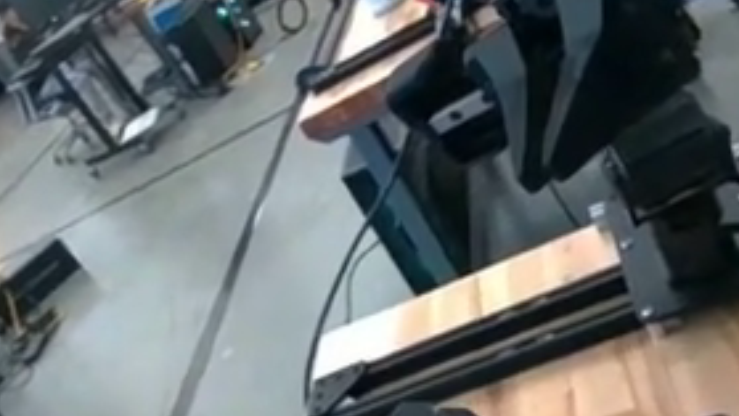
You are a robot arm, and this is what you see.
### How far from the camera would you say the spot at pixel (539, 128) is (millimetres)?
341 mm

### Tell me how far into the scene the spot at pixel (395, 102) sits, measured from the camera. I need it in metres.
0.416 m

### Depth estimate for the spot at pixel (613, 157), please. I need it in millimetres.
654 mm

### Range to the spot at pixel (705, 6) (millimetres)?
339 mm

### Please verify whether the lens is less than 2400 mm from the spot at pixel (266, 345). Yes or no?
No

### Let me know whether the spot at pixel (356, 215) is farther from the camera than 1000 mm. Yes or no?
Yes

